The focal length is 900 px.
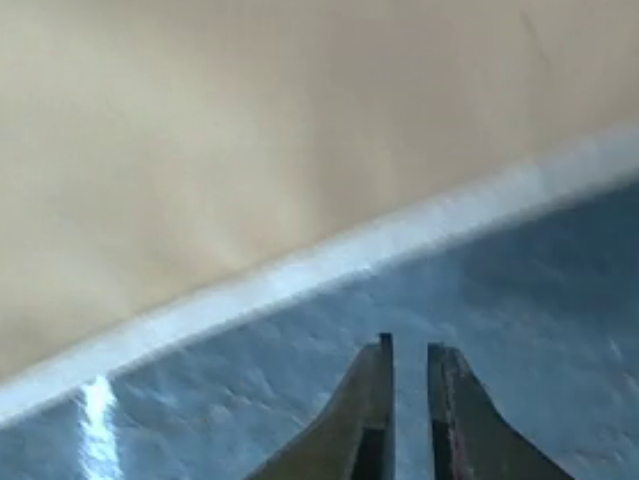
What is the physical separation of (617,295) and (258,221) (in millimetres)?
70

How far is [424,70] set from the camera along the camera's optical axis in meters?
0.154

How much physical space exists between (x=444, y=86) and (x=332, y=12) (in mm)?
23

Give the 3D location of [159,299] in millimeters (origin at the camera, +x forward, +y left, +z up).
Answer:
(196, 33, -13)

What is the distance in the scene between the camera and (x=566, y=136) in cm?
14.8

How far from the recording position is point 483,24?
147 mm

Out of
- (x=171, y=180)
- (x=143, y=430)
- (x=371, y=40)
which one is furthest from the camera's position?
(x=143, y=430)

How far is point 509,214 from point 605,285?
0.070 ft

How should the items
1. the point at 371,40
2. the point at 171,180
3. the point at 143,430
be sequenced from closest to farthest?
the point at 371,40 < the point at 171,180 < the point at 143,430

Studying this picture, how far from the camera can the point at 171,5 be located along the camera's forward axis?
6.64 inches

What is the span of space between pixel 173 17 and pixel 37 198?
5.5cm

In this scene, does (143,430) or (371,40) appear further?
(143,430)

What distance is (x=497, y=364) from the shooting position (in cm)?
17.0

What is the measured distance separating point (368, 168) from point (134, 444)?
0.096 meters

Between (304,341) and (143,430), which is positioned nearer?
(304,341)

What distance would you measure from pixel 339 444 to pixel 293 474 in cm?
1.0

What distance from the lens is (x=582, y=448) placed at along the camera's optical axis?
0.169m

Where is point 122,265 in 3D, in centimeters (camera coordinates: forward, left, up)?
(19.7, 4.1, -0.5)

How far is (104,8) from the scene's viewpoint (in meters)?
0.175

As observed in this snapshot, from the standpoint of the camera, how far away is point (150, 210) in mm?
188

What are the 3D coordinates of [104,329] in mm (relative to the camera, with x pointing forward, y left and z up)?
(206, 47, -20)

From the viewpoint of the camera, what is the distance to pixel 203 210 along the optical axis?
183mm

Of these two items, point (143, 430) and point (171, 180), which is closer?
point (171, 180)
